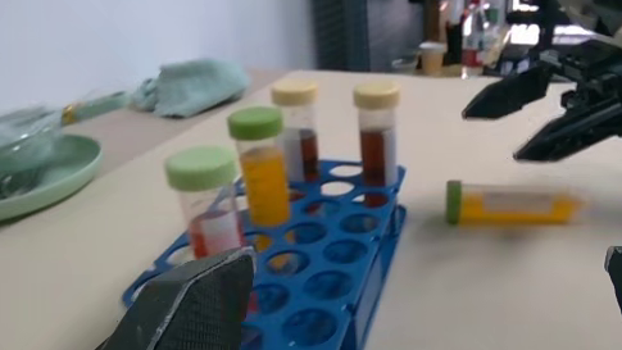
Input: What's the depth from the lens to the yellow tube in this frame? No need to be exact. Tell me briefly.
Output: The yellow tube is at a depth of 40 cm.
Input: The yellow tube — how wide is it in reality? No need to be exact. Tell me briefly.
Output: The yellow tube is roughly 3 cm across.
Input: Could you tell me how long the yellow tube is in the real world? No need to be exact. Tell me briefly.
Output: The estimated length of the yellow tube is 11 cm.
